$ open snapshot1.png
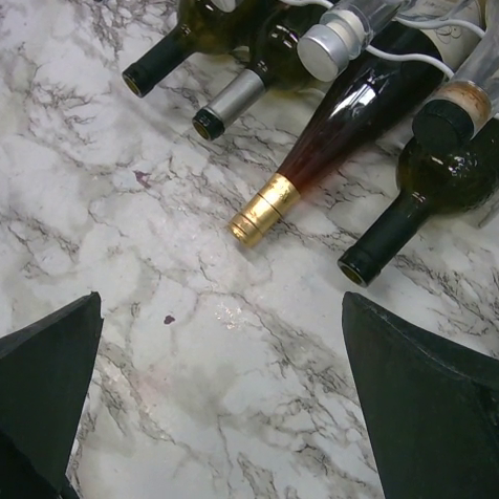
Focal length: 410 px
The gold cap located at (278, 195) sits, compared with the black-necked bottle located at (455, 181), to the left in the photo.
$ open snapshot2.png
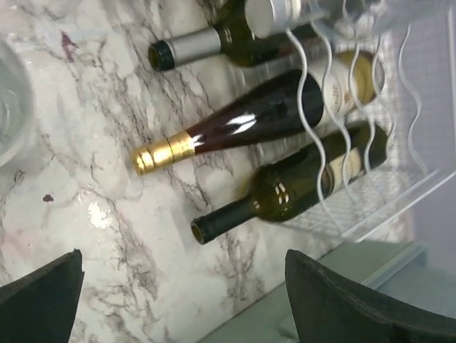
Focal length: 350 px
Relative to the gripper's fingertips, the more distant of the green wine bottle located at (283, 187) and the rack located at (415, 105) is the rack.
